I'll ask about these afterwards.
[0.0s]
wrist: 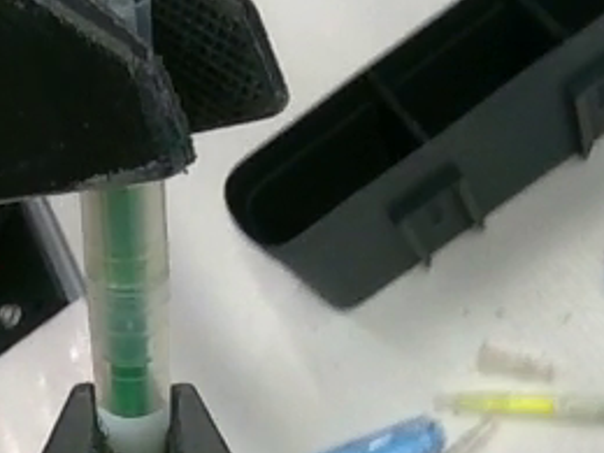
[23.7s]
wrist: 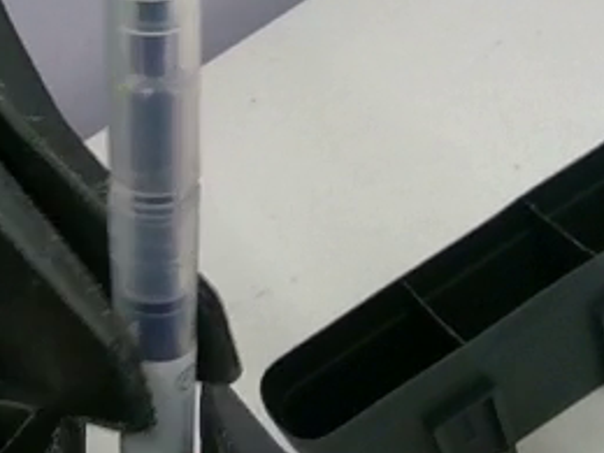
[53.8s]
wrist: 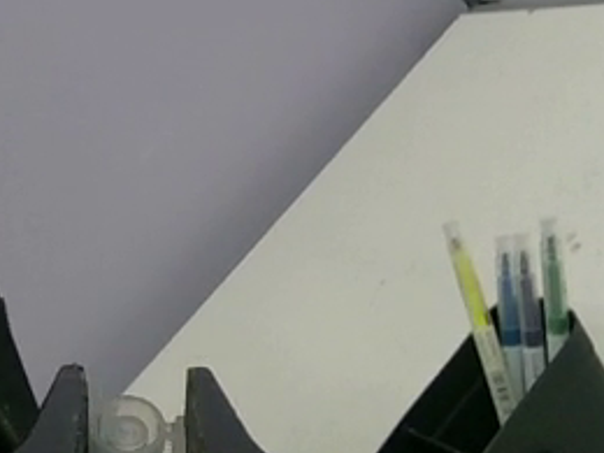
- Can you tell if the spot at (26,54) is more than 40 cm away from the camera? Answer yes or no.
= Yes
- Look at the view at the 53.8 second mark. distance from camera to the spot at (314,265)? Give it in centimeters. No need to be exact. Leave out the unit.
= 76
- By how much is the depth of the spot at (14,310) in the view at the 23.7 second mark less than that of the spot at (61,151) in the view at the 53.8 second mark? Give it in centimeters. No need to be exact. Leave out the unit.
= 65
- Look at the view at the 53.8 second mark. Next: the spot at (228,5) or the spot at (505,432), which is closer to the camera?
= spot at (505,432)
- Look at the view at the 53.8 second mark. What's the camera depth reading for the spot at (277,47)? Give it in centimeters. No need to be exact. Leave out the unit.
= 87
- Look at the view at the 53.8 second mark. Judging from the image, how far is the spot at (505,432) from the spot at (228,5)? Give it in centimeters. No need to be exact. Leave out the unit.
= 54
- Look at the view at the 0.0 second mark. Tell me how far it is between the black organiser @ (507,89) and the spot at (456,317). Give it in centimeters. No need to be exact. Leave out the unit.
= 12
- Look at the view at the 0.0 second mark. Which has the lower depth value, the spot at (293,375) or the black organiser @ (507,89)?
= black organiser @ (507,89)
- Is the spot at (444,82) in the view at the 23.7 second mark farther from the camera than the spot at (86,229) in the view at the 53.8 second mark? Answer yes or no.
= No
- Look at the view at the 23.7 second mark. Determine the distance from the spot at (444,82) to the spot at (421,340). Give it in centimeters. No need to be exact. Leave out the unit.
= 27
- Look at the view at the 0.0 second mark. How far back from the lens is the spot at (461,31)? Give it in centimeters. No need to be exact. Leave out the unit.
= 43
